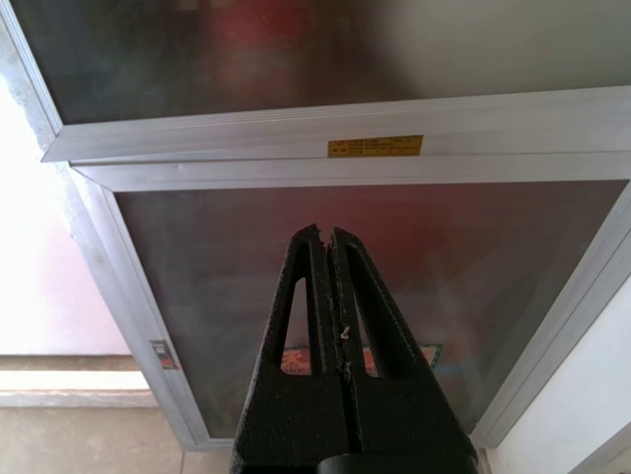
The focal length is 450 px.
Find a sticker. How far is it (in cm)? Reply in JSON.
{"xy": [388, 145], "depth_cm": 43.8}
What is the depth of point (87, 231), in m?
0.54
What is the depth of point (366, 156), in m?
0.45
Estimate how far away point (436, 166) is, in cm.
45.3
